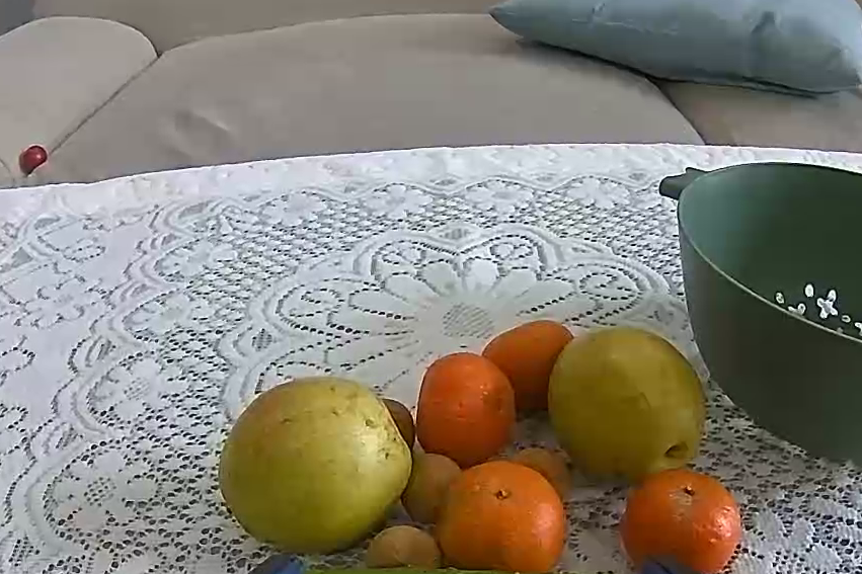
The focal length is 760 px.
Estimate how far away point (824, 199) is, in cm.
39.6
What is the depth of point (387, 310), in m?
0.421
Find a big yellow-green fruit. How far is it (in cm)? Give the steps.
Position in the image: (317, 460)
Edges: (231, 512), (393, 420)
Apparent size = √((393 − 231)² + (512 − 420)²) = 186 px
True size ≈ 6.7 cm
Distance = focal length × true size / apparent size = 760 × 6.7 / 186 = 27.4 cm
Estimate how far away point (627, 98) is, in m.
0.771
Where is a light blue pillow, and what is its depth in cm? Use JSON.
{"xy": [700, 20], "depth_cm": 76.0}
